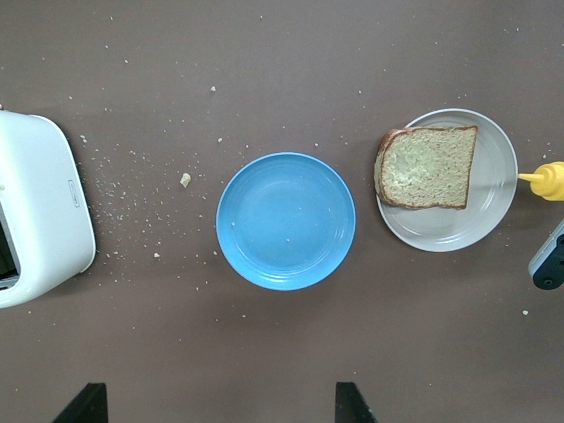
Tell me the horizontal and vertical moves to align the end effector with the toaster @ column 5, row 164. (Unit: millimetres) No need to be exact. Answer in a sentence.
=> To center the toaster on the tool axis, the gripper moves 244 millimeters left and 124 millimeters up.
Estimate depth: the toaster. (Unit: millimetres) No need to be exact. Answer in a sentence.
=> Seen from the camera, the toaster lies at a depth of 402 millimeters.
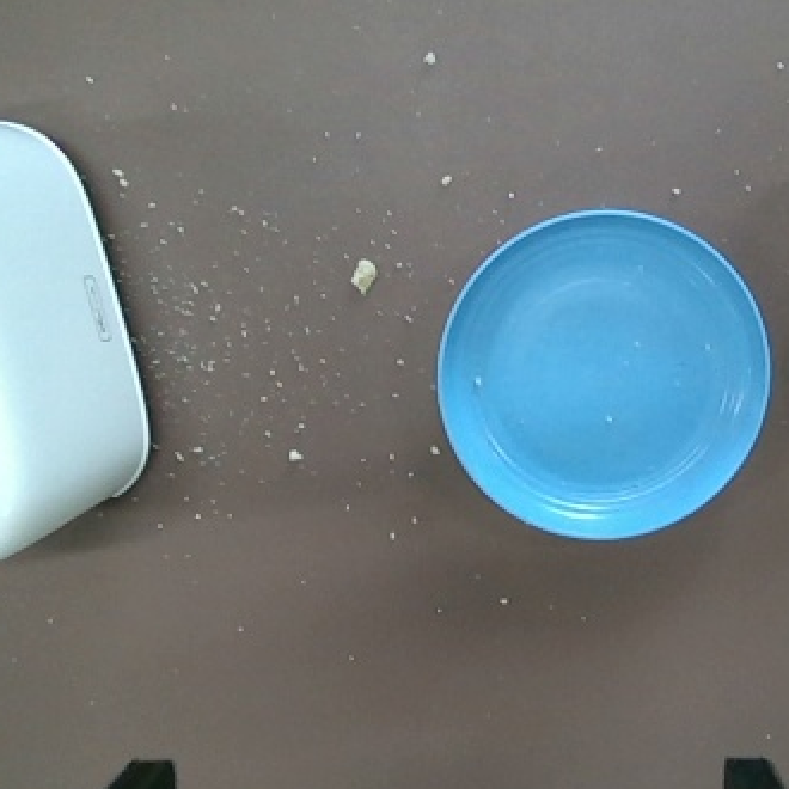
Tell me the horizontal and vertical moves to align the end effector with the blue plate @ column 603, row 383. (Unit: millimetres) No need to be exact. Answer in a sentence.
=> To center the blue plate on the tool axis, the gripper moves 65 millimeters right and 54 millimeters up.
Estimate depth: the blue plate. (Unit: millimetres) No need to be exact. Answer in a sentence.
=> Seen from the camera, the blue plate lies at a depth of 569 millimeters.
